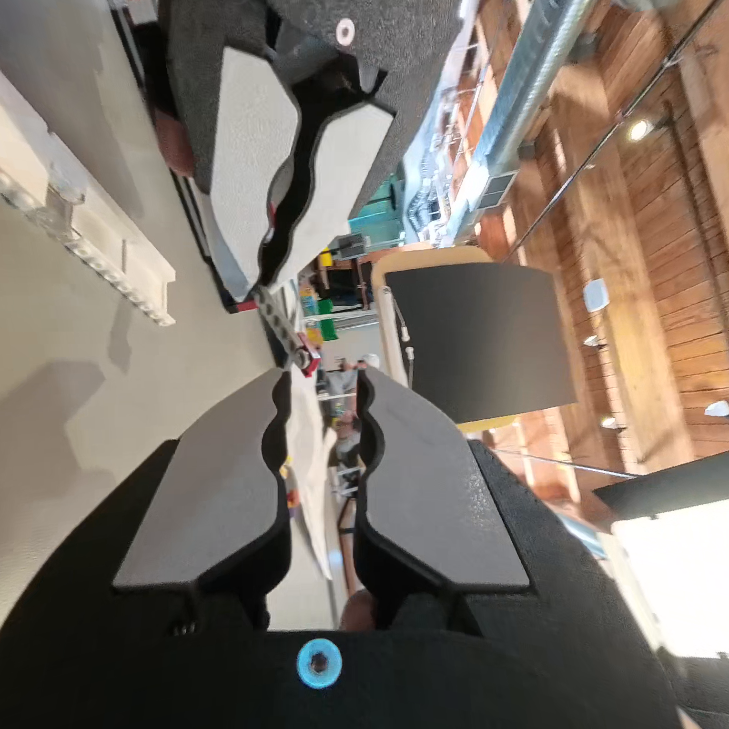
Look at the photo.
Input: Estimate how far from the lens the spot at (615, 164) is.
Output: 3.742m
Input: What depth does the camera see the spot at (525, 248) at?
Output: 4.945m
Input: Ranking the spot at (296, 377) and the spot at (190, 429) by distance from the camera, which comes out farther?
Output: the spot at (296, 377)
Input: Could you estimate how far the spot at (4, 35) is from the camera?
Output: 0.127m
